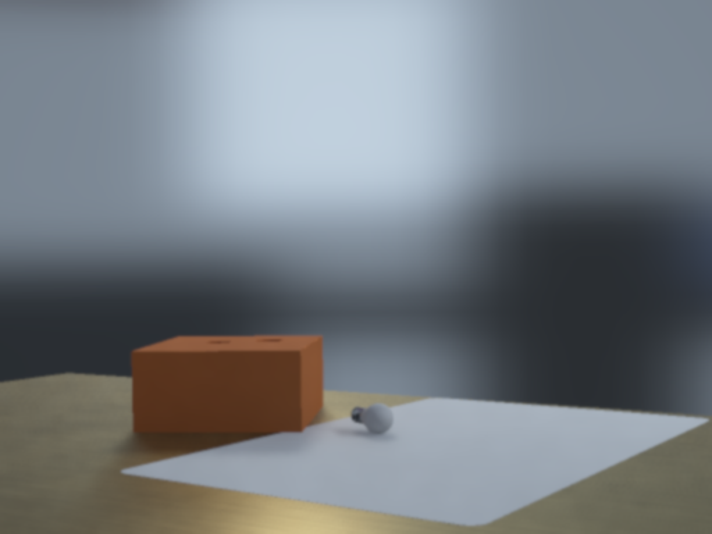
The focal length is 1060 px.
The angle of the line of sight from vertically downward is 89°.
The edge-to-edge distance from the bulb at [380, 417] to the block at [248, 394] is 4 centimeters.
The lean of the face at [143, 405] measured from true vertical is 0°.
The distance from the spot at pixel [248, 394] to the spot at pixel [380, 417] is 12 centimeters.
